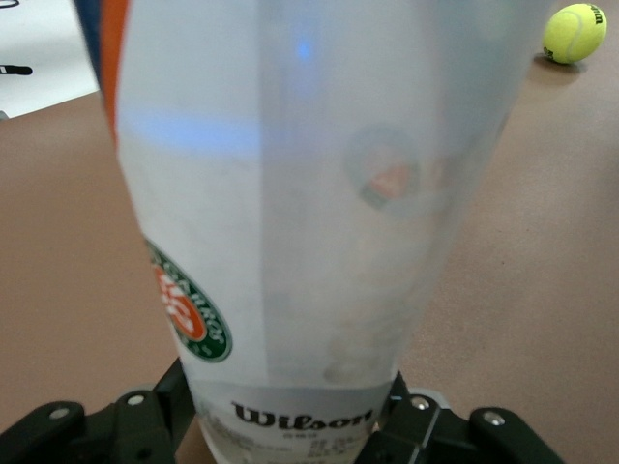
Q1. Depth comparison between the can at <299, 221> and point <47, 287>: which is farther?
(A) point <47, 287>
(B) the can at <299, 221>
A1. A

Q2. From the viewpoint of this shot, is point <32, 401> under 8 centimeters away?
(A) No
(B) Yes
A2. A

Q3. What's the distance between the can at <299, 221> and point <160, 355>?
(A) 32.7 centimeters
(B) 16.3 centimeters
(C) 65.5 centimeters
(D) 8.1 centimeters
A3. B

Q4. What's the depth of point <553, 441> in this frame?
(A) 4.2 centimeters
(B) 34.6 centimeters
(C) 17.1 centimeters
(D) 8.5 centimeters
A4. C

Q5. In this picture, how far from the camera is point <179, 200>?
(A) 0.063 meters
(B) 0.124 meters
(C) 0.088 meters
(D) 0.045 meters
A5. A

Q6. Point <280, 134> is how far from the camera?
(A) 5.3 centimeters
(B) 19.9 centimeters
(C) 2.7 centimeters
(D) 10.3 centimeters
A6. A

